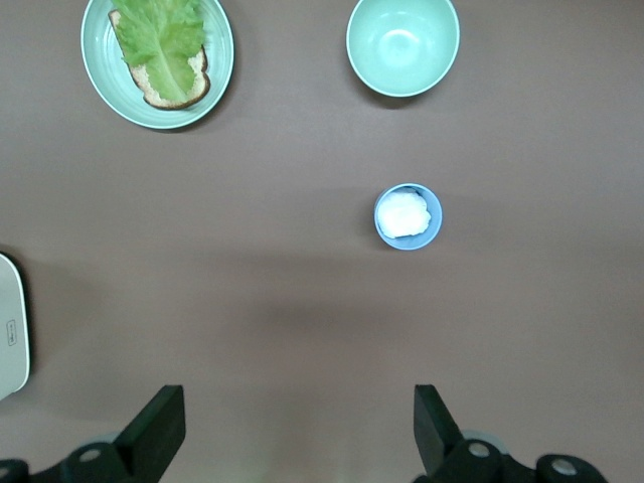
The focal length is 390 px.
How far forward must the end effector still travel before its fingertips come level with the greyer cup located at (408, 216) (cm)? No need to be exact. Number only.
38

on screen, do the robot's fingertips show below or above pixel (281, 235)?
below

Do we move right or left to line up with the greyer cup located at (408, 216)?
right

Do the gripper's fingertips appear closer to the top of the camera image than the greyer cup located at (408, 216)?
no

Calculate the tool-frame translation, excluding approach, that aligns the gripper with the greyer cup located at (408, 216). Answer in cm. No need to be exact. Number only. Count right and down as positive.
12, -7

